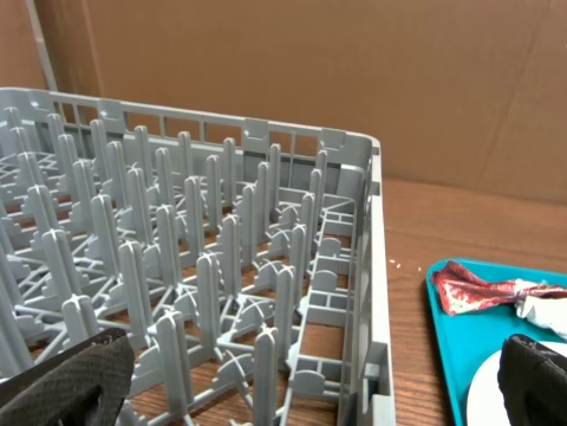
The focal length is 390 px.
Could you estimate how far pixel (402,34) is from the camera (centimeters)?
49.5 centimeters
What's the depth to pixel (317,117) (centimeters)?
58.0 centimeters
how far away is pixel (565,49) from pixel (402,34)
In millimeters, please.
209 millimeters
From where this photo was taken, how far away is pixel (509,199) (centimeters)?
56.4 centimeters
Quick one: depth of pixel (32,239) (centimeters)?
39.1 centimeters
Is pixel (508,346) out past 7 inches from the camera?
no
